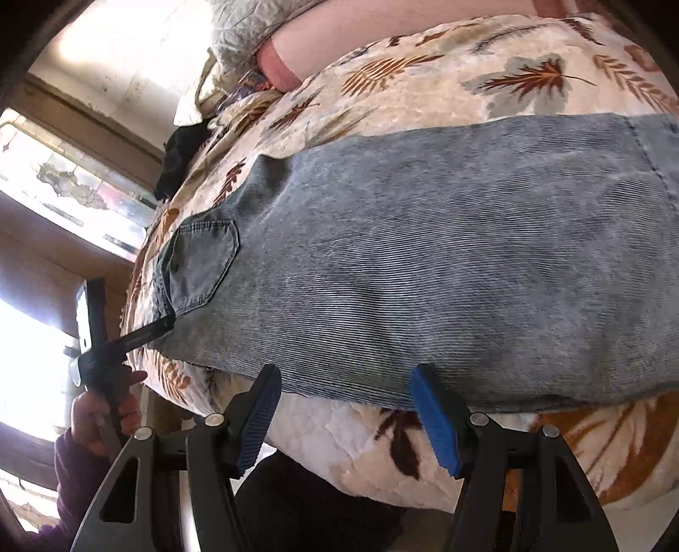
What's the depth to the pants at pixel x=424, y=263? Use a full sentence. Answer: In this image, the depth of the pants at pixel x=424, y=263 is roughly 0.132 metres.
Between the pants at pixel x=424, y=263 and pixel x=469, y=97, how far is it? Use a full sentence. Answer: The distance from pixel x=469, y=97 to the pants at pixel x=424, y=263 is 0.192 metres.
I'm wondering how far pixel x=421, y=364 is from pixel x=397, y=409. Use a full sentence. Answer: The direct distance between pixel x=397, y=409 and pixel x=421, y=364 works out to 0.032 metres.
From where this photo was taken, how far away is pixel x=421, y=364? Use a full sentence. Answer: Looking through the camera, pixel x=421, y=364 is about 0.110 metres away.
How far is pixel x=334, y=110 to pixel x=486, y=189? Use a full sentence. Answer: The 3D distance between pixel x=334, y=110 and pixel x=486, y=189 comes to 0.273 metres.
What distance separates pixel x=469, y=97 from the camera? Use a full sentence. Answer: The camera sees pixel x=469, y=97 at a depth of 0.170 metres.
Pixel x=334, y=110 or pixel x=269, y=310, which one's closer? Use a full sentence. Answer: Weighing pixel x=269, y=310 against pixel x=334, y=110 for camera distance, the nearer is pixel x=269, y=310.
